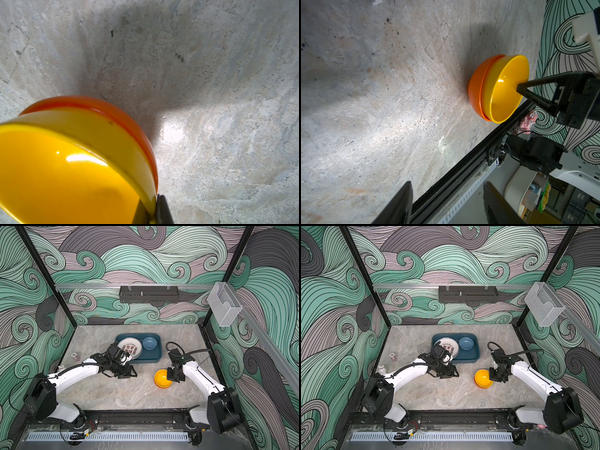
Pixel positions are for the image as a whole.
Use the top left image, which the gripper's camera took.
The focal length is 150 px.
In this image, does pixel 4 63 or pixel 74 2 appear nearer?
pixel 74 2

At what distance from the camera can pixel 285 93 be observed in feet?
0.419

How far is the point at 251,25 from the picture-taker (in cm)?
11.6

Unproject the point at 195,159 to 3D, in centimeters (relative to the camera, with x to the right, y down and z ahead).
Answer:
(4.9, 4.7, 15.9)

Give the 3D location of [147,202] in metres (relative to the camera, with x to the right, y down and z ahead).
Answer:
(-0.001, 0.042, 0.075)

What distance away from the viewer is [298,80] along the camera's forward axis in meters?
0.123

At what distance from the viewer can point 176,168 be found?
166mm

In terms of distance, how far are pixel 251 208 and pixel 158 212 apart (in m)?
0.158

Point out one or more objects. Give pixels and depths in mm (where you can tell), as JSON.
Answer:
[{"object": "orange bowl", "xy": [116, 114]}, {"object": "yellow bowl", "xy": [60, 182], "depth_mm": 133}]

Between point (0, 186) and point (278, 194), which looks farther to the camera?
point (278, 194)

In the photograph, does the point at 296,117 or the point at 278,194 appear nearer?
the point at 296,117

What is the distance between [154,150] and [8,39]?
0.167m

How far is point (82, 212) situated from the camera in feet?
0.427

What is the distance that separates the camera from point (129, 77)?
140 millimetres

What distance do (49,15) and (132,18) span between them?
7.1 centimetres

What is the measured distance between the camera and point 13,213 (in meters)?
0.114

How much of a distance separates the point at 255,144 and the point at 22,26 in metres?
0.235

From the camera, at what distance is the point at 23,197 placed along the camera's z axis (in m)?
0.118
